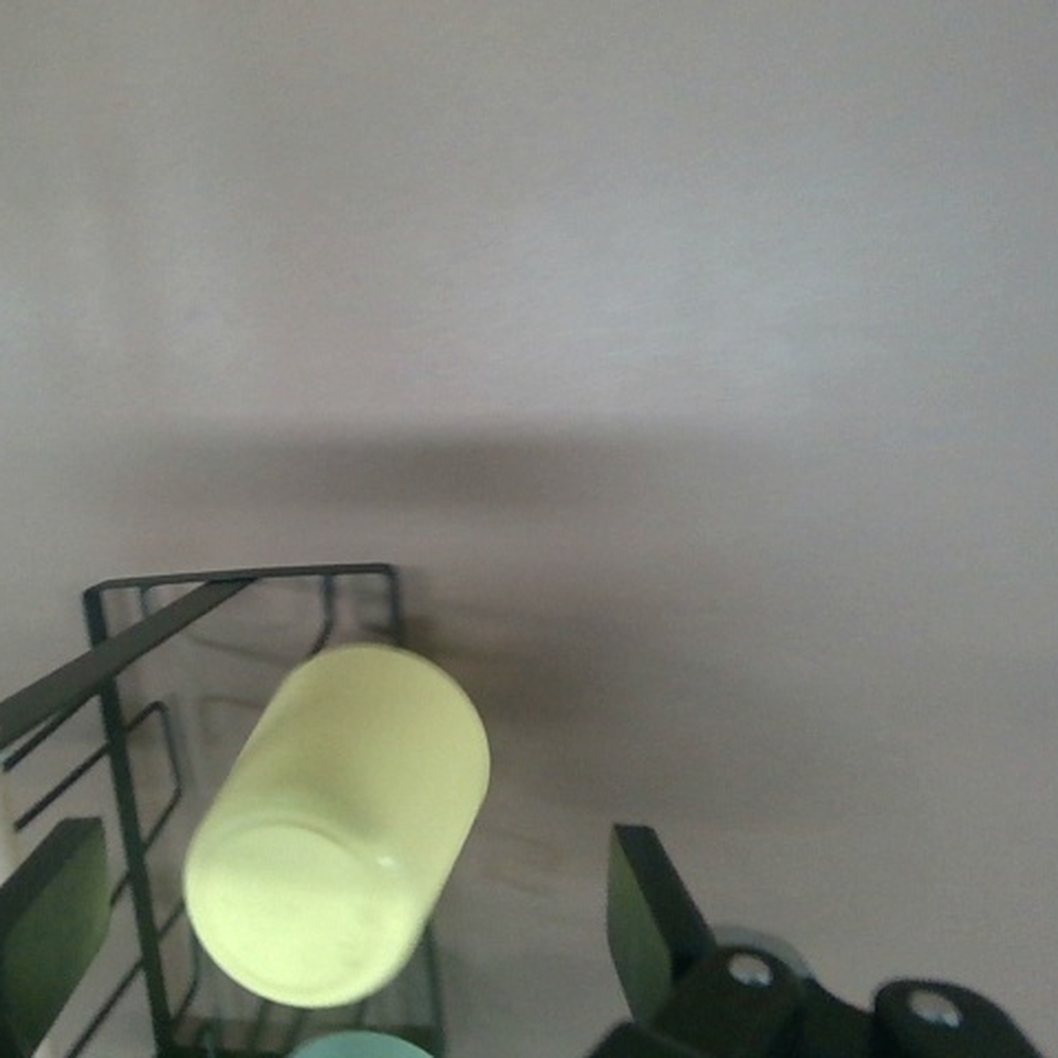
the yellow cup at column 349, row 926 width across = 6.1cm
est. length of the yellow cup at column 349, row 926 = 10.4cm
